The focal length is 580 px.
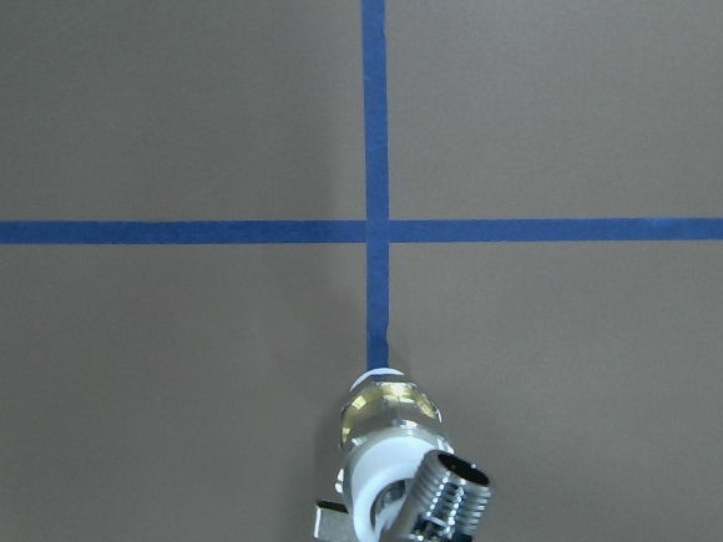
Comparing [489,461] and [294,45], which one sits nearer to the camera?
[294,45]

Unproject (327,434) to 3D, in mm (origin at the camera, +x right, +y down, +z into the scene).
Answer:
(-15, 74, 260)

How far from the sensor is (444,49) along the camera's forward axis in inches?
9.49

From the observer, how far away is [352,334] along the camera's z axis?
0.835ft

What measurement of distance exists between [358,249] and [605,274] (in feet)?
0.36

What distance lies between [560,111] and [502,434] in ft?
0.47

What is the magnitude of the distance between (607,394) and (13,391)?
0.872ft

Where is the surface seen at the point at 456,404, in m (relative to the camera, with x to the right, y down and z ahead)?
(0.043, 0.060, 0.259)

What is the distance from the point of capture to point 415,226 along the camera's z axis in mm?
249

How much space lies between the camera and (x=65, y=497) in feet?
0.86

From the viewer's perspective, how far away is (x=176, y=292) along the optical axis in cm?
25.1

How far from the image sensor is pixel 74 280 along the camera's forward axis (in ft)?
0.82

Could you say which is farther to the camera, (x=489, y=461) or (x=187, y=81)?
(x=489, y=461)

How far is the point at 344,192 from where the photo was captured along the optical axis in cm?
24.7

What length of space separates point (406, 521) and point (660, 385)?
171 mm

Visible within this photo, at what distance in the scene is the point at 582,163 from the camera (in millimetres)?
247

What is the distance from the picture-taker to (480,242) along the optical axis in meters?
0.25

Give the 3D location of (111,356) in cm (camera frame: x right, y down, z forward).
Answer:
(-11.0, 3.8, 25.4)

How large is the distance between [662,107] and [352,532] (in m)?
0.21

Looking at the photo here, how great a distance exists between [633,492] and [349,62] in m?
0.23

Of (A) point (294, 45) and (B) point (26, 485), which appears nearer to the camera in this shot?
(A) point (294, 45)
